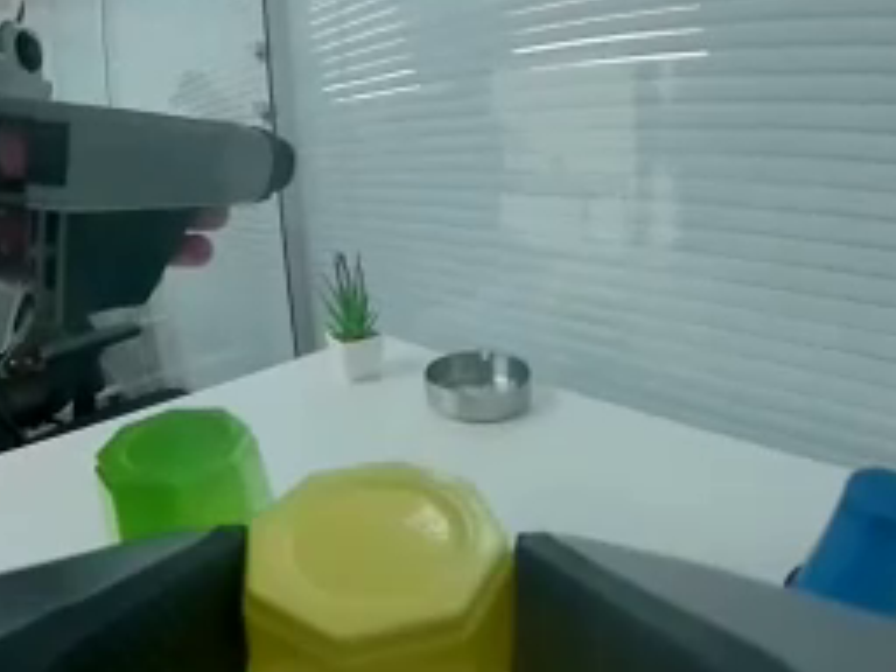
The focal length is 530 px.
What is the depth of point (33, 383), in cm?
110.7
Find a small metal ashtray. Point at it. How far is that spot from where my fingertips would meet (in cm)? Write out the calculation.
Where the fingertips would meet: at (341, 527), depth ≈ 10.7 cm
Small metal ashtray: at (477, 404), depth ≈ 43.7 cm
Forward = object depth - fingertip depth = 43.7 - 10.7 = 33.0 cm
Right of the fingertips ≈ 9.4 cm
Down from the fingertips ≈ 5.3 cm
Straight-line distance = √(forward² + right² + down²) = √(33.0² + 9.4² + 5.3²) = 34.7 cm
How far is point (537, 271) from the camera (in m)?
0.556
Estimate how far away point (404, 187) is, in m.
0.675
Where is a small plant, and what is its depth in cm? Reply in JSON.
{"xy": [351, 316], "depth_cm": 54.1}
